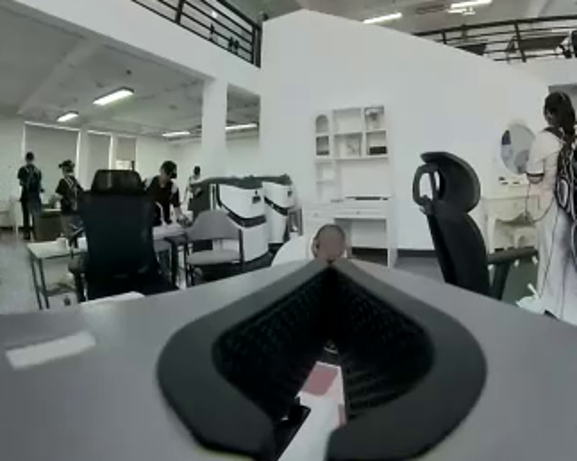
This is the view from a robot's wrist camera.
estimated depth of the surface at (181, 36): 8.6 feet
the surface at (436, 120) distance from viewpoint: 8.9 feet
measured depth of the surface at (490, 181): 8.5 feet
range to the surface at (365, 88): 9.9 feet
